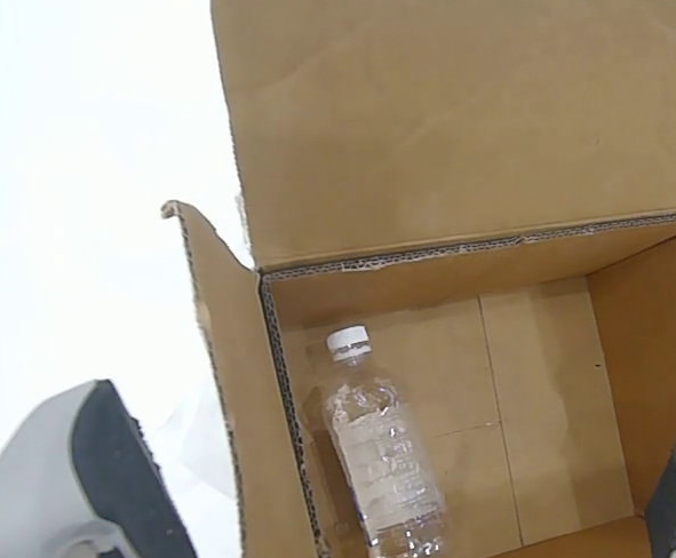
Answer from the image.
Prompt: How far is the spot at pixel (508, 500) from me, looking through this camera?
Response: 0.421 meters

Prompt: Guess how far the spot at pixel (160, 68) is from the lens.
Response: 0.476 meters

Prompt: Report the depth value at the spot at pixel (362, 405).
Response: 0.389 meters

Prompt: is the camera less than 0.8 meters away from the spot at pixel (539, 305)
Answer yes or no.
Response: Yes

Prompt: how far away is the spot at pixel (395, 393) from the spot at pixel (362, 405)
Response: 0.030 meters

